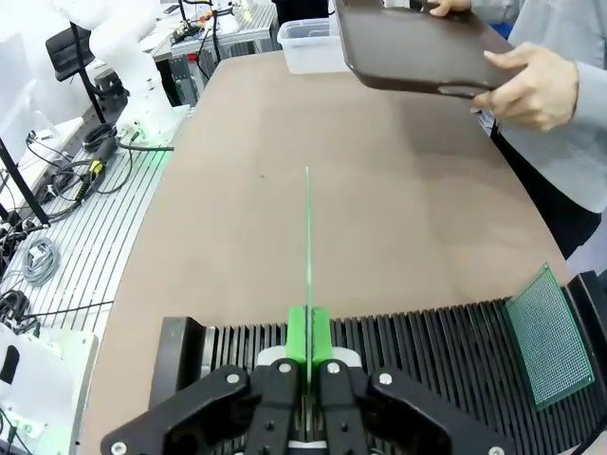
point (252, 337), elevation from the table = 23 mm
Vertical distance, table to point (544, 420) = 20 mm
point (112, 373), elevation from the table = 0 mm
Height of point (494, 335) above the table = 17 mm
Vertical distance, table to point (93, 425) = 0 mm
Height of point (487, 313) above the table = 18 mm
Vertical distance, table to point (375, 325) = 17 mm
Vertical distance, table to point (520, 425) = 18 mm
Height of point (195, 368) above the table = 24 mm
